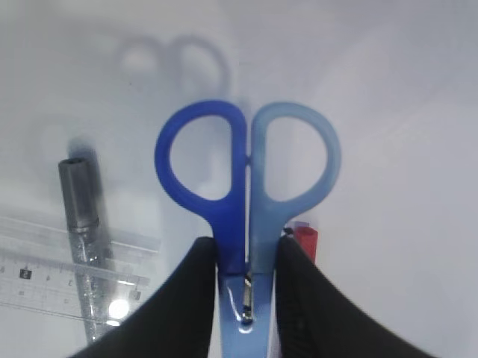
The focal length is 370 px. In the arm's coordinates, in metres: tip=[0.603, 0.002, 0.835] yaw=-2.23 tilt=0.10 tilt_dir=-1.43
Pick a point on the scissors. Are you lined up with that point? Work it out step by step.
Scissors: at (244, 283)
Where the gripper would land: (246, 263)
Error right in the picture ≈ -0.001 m
Error up in the picture ≈ -0.003 m
Picture right, in the arm's axes = (cos(yaw), sin(yaw)) = (cos(-2.23), sin(-2.23)) = (-0.612, -0.790)
Picture up, in the arm's axes = (-sin(yaw), cos(yaw)) = (0.790, -0.612)
Move = error right × picture right + error up × picture up = -0.001 × (-0.612, -0.790) + (-0.003) × (0.790, -0.612) = (-0.002, 0.003) m
New position = tip + move = (0.603, 0.002) + (-0.002, 0.003) = (0.601, 0.005) m
Distance to move = √((-0.002)² + 0.003²) = 0.004 m
Lined up (within 0.02 m)? 0.004 < 0.02, so yes
